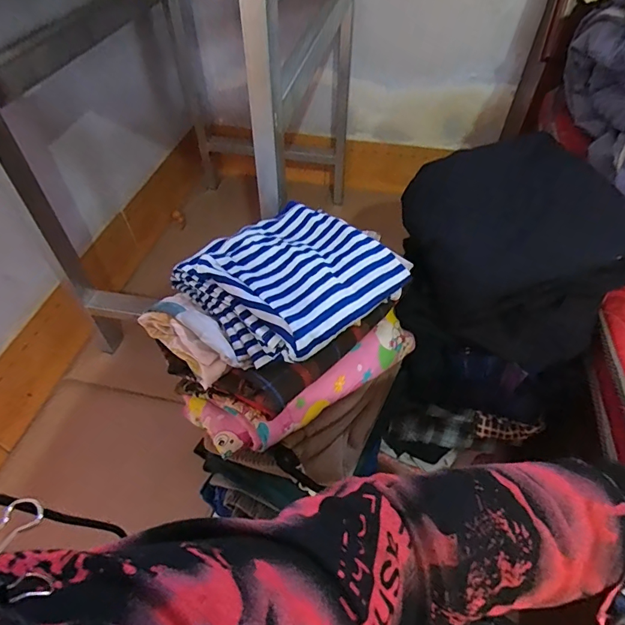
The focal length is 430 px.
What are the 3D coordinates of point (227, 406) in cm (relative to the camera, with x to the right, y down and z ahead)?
(-10.1, 11.3, 51.4)

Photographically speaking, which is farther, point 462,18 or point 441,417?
point 462,18

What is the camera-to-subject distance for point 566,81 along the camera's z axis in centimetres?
86.4

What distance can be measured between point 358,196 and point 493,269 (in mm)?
963

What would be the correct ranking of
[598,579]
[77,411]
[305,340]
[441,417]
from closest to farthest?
[598,579]
[305,340]
[441,417]
[77,411]

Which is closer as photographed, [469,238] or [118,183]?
[469,238]

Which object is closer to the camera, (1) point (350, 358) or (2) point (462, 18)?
(1) point (350, 358)

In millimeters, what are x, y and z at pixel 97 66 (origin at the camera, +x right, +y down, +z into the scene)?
(-465, -531, 932)

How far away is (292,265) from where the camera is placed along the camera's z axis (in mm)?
526

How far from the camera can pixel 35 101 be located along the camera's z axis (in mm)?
773

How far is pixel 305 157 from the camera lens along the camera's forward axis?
1.461 meters

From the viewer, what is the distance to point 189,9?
1.126 metres

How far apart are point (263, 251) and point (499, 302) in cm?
30.7

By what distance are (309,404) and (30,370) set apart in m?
0.740

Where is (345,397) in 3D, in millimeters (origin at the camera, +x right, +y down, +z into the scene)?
(44, 114, 573)

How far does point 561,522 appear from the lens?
0.265m

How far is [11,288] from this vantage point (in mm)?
822

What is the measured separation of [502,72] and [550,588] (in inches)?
49.70

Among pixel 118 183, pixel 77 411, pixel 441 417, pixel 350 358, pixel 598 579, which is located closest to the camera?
pixel 598 579

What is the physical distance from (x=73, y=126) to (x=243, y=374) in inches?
32.21

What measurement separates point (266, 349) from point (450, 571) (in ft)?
0.924

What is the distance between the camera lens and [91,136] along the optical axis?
1029mm

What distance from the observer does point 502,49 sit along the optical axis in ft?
3.682
